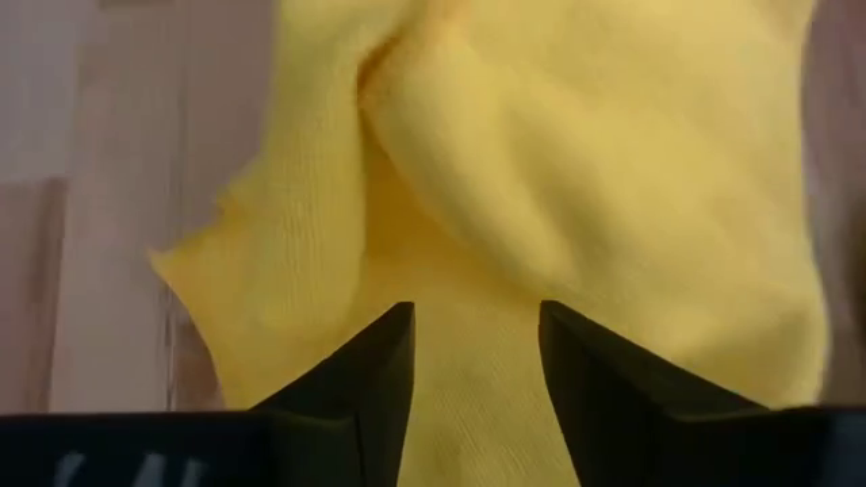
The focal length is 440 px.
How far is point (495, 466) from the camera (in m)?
0.130
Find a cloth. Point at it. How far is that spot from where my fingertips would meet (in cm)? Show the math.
Where the fingertips would meet: at (482, 320), depth: about 10.9 cm
Cloth: at (531, 150), depth: about 13.6 cm
Forward = object depth - fingertip depth = 13.6 - 10.9 = 2.7 cm
Right of the fingertips: about 1.8 cm
Down from the fingertips: about -4.8 cm
Straight-line distance = sqrt(forward^2 + right^2 + down^2) = sqrt(2.7^2 + 1.8^2 + (-4.8)^2) = 5.8 cm
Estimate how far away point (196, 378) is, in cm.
14.4
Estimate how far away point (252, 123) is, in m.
0.159
